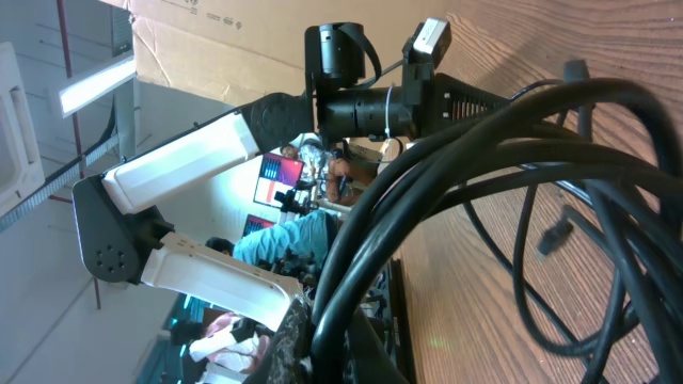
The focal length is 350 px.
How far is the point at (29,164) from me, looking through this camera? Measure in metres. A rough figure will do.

2.16

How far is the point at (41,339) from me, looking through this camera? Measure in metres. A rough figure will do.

3.28

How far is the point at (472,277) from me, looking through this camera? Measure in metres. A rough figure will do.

0.38

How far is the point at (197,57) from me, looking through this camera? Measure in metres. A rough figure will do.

0.79

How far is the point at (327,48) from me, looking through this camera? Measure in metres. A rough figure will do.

0.38

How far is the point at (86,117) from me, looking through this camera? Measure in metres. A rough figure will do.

2.92

